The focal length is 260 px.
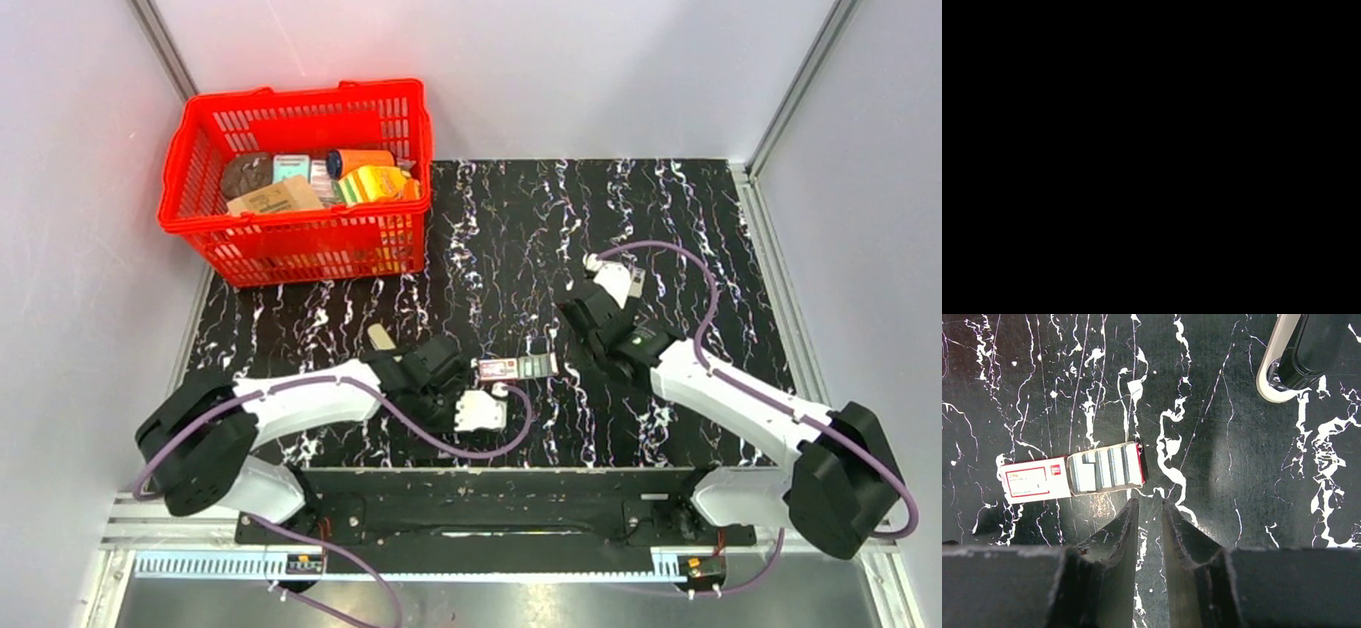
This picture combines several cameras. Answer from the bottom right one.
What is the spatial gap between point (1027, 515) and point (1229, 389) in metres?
0.236

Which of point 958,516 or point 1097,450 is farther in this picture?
point 958,516

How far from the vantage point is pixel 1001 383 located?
25.0 cm

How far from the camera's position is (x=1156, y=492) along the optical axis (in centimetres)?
24.7

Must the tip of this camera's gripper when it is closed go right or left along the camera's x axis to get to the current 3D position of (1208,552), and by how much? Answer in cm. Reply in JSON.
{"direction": "right", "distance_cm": 1.8}

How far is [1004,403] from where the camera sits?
253 millimetres

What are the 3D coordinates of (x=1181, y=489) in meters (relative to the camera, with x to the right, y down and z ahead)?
(0.026, 0.015, 0.243)

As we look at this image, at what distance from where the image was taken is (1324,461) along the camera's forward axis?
0.223m

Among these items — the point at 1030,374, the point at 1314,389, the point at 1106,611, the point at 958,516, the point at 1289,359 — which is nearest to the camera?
the point at 1106,611

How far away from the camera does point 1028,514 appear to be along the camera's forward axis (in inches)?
10.56

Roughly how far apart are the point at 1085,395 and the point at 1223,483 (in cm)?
15.3

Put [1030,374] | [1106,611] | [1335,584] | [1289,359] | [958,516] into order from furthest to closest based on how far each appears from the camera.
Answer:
[958,516] > [1030,374] > [1289,359] > [1106,611] > [1335,584]

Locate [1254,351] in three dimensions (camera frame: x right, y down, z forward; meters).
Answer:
(0.086, -0.104, 0.216)

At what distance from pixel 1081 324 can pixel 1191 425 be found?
0.136 m

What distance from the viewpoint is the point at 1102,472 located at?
25.0 centimetres

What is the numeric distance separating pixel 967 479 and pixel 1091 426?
152 mm

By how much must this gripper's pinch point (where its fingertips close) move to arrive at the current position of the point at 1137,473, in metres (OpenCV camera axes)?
(-0.013, -0.019, 0.086)

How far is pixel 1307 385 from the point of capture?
0.177 metres

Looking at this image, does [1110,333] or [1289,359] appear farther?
[1110,333]

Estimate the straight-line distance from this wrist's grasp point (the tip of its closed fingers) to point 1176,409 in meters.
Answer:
0.116

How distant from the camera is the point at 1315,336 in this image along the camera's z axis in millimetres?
158

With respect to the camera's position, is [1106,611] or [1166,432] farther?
[1166,432]

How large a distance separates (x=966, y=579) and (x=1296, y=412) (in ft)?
0.811

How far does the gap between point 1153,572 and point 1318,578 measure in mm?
246

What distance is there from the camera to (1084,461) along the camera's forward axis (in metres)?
0.250

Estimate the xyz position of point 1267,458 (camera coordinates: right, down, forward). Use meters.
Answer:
(0.102, -0.014, 0.228)

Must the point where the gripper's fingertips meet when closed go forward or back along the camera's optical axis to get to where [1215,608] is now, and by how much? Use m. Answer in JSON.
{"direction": "back", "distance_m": 0.113}
